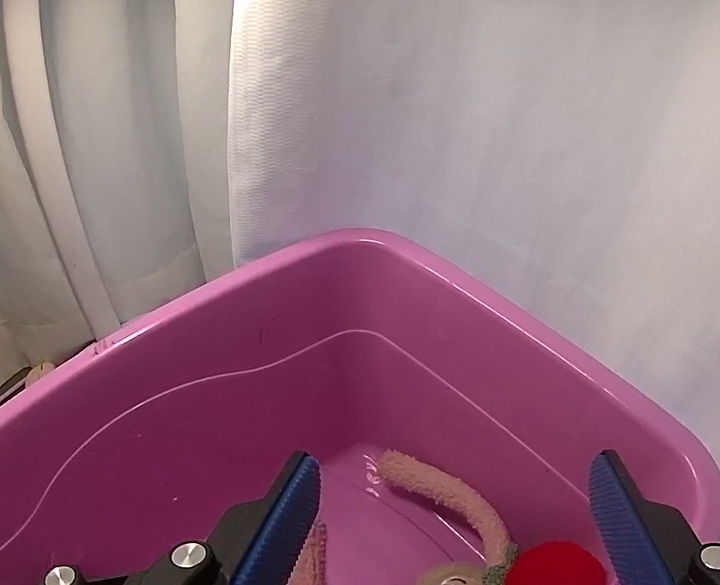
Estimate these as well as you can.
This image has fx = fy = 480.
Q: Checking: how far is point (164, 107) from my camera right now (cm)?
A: 39.6 cm
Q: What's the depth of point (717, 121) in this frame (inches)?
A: 5.0 in
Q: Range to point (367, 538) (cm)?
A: 31.2 cm
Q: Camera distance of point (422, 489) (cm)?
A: 29.2 cm
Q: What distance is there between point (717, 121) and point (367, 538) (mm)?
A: 327 mm
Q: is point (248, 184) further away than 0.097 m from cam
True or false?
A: True
